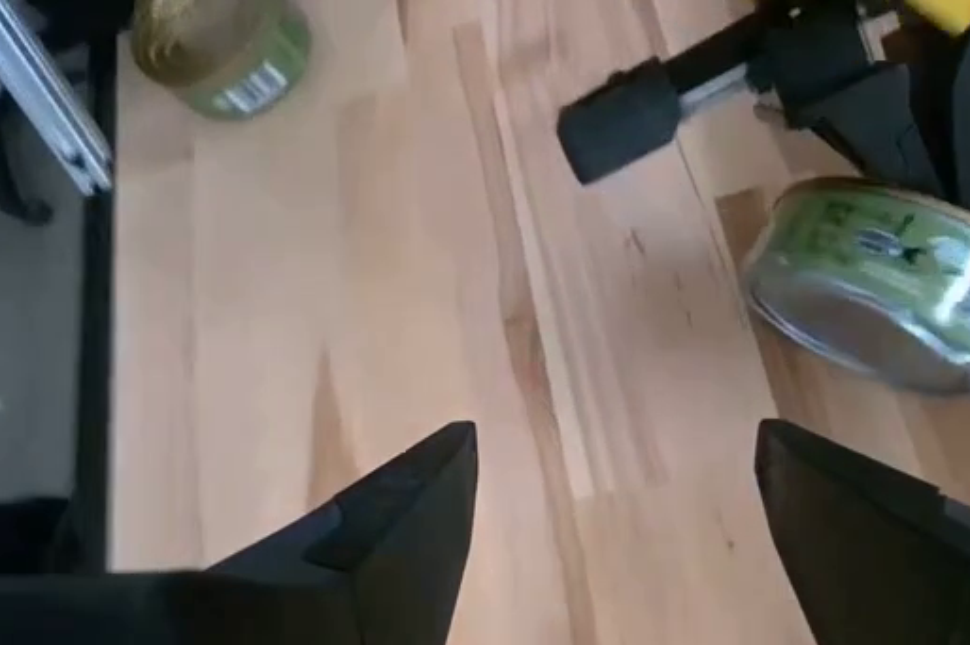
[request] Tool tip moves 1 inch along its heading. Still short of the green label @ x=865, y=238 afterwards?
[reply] yes
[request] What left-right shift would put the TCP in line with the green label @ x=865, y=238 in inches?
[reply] right: 2.8 inches
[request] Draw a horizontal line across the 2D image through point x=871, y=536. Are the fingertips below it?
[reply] no
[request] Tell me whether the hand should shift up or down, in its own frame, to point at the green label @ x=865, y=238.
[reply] up
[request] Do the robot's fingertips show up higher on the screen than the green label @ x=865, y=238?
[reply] no
